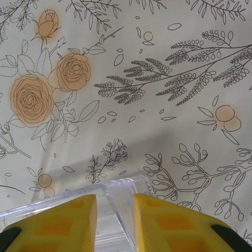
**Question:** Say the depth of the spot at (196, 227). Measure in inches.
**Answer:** roughly 2.5in

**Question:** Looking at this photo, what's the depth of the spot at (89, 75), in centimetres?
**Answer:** roughly 14.2cm

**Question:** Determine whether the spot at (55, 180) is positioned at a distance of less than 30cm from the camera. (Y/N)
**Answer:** Y

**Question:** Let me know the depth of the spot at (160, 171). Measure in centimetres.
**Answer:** roughly 14.1cm

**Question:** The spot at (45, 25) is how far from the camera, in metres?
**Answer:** roughly 0.144m

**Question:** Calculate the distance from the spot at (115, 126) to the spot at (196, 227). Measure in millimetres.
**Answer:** roughly 90mm

